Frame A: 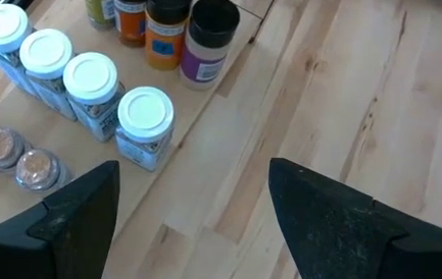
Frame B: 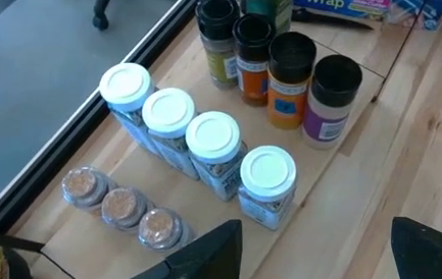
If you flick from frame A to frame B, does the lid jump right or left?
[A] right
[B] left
A
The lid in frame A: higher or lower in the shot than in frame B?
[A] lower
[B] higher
B
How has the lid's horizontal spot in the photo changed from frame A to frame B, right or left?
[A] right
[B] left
A
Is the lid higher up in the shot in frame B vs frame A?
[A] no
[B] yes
A
